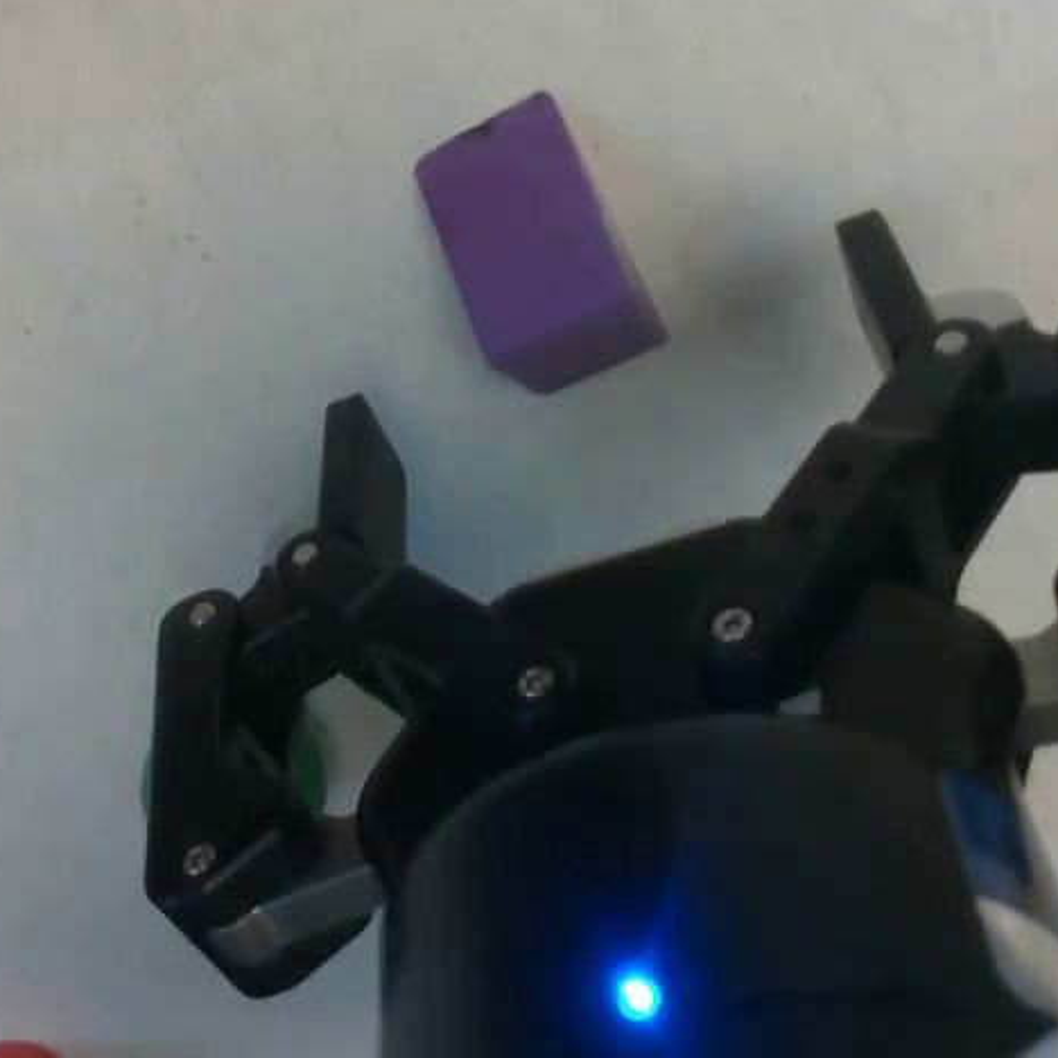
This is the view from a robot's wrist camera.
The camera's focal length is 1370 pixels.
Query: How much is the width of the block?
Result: 2.9cm
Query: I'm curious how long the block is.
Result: 5.4cm
